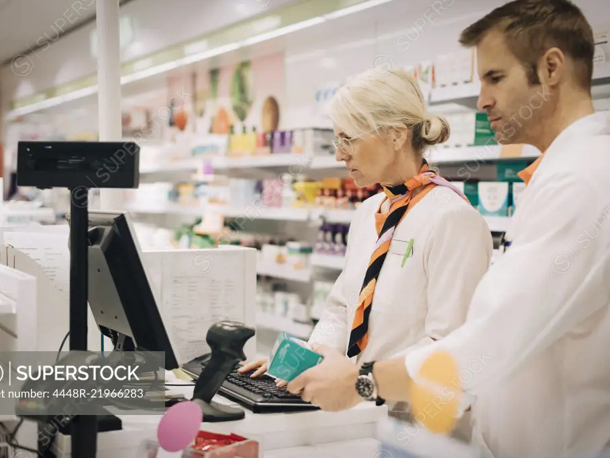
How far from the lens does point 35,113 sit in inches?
470

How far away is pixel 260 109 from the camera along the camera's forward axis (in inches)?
259

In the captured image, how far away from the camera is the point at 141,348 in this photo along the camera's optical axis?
5.48ft

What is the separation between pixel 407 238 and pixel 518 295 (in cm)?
67

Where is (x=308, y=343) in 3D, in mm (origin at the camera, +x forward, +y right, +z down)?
(2092, 10, 351)

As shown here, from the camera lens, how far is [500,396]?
154cm

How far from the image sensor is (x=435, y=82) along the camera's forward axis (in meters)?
3.69

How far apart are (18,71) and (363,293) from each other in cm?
1062

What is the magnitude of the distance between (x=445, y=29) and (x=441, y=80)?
0.98m

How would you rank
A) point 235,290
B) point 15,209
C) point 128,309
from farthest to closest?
point 15,209 → point 235,290 → point 128,309

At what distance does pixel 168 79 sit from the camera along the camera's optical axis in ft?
27.0

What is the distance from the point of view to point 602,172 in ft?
4.61

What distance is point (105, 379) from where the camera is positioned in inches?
61.8

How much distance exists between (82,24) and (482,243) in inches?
285

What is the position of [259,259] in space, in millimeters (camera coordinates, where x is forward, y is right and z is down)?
(5774, -386, 258)

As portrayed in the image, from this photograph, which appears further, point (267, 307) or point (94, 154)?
point (267, 307)

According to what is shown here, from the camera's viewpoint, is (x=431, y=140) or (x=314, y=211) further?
(x=314, y=211)

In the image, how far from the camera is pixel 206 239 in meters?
6.51

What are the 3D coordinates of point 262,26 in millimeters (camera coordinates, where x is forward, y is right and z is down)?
(5105, -321, -1514)

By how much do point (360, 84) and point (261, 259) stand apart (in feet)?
12.2

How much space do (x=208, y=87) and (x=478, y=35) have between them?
617cm

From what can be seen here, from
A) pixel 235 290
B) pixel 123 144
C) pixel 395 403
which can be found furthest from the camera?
pixel 235 290

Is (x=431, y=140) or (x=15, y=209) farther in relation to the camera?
(x=15, y=209)
